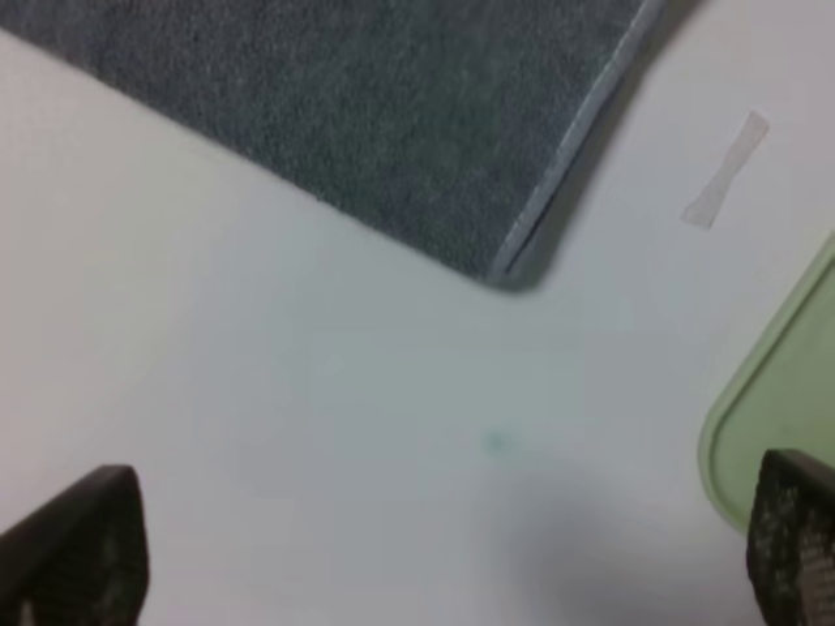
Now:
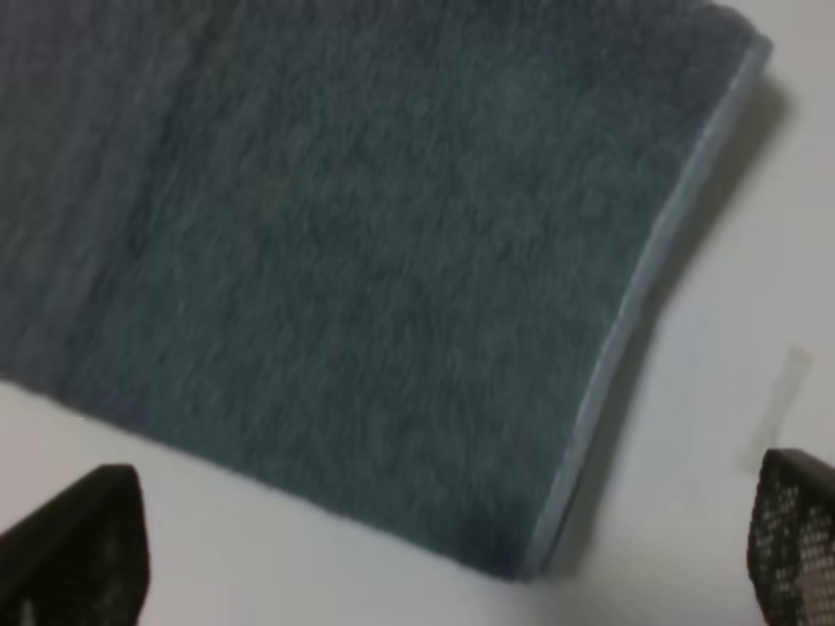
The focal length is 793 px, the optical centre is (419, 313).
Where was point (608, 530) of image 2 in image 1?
[567, 254]
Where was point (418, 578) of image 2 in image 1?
[399, 277]
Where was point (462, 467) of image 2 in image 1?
[454, 177]
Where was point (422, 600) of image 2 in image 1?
[400, 297]
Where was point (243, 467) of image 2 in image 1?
[260, 153]
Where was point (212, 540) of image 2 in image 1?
[221, 222]
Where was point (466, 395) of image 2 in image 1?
[467, 113]
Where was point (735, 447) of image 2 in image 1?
[686, 195]
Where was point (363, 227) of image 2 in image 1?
out of view
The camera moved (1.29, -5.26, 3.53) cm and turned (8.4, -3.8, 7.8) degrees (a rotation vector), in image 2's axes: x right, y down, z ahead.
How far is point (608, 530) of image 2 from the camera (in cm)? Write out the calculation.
In image 1: (567, 254)
Lens distortion: small
Corrected for the turn = (567, 254) rotated by (-8.4, 3.8, -7.8) degrees = (620, 347)
Disparity in y = 347 - 530 = -183 px
Pixels from centre = 347 - 313 = 34 px
Depth = (focal length · move down - pixels from centre · move ahead) / disparity = (793 · (-5.26) - 34 · 3.53) / (-183) = (-4171.18 - 120.02) / (-183) = -4291.2 / (-183) = 23.4 cm
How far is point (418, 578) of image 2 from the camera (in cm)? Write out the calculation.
In image 1: (399, 277)
Lens distortion: small
Corrected for the turn = (399, 277) rotated by (-8.4, 3.8, -7.8) degrees = (455, 393)
Disparity in y = 393 - 578 = -185 px
Pixels from centre = 393 - 313 = 80 px
Depth = (focal length · move down - pixels from centre · move ahead) / disparity = (793 · (-5.26) - 80 · 3.53) / (-185) = (-4171.18 - 282.4) / (-185) = -4453.58 / (-185) = 24.1 cm
